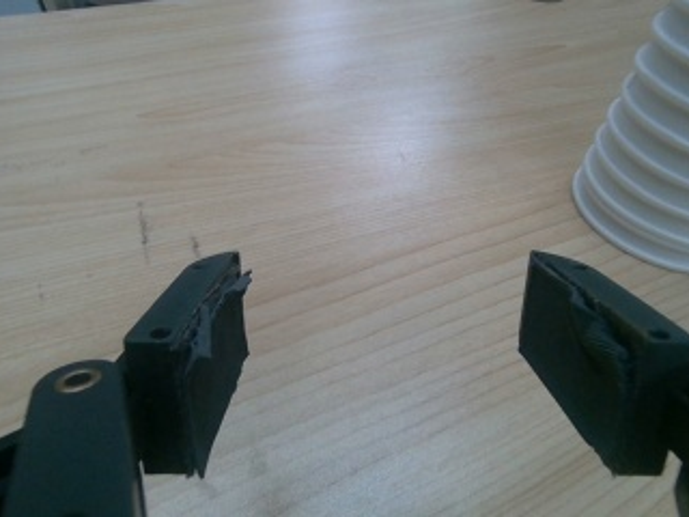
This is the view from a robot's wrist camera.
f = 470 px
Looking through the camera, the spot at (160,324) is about 2.9 inches away.
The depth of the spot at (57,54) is 12.8 inches.
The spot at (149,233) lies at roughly 8.4 inches from the camera.
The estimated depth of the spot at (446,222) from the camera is 9.0 inches.
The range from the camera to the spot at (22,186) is 9.0 inches.
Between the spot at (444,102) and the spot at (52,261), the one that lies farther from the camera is the spot at (444,102).
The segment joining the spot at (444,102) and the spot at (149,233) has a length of 8.0 inches.
